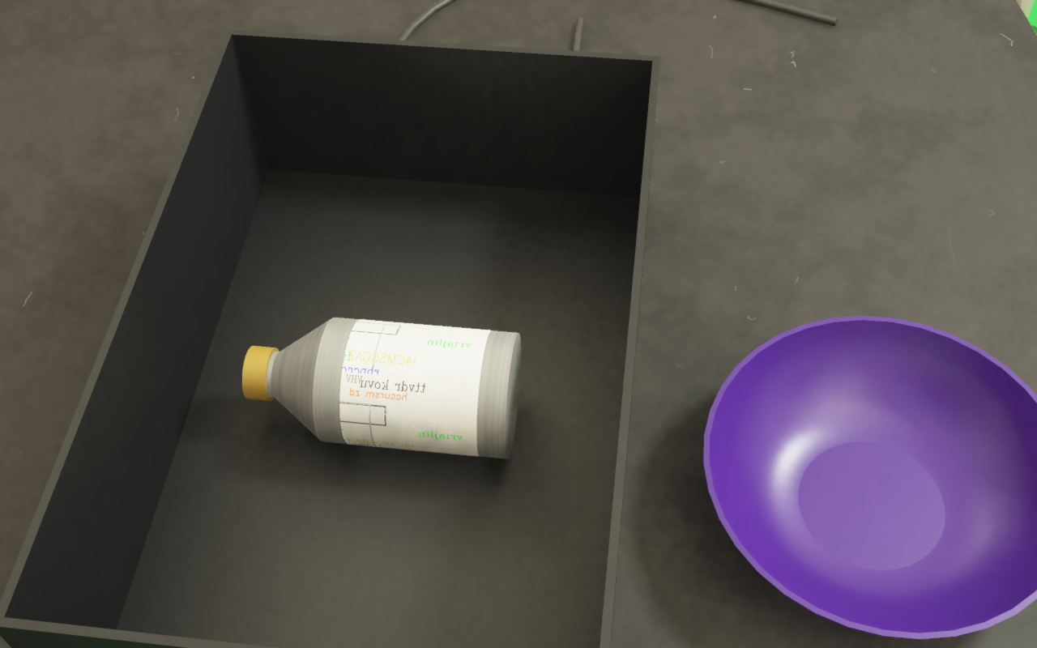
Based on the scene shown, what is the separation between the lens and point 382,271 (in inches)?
30.77

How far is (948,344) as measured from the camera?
2.252 ft

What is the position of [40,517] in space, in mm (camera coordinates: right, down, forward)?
(-213, 86, 553)

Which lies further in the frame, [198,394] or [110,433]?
[198,394]

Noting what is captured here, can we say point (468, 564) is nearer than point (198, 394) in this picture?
Yes

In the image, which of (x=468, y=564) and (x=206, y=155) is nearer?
(x=468, y=564)

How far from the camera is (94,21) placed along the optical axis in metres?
0.938

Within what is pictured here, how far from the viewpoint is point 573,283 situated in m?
0.772

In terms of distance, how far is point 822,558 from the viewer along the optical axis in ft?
2.150

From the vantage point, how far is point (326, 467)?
0.699 meters

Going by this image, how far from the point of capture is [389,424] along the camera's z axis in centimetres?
65.9

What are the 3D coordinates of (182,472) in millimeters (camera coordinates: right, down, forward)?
(-189, 84, 699)

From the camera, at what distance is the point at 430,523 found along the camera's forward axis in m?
0.676

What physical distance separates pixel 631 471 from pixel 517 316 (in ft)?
0.412

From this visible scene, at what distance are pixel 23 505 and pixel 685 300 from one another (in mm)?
403

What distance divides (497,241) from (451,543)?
21.3 cm

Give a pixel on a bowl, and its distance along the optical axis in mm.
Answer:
(881,475), 684 mm

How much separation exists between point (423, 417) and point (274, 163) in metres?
0.262
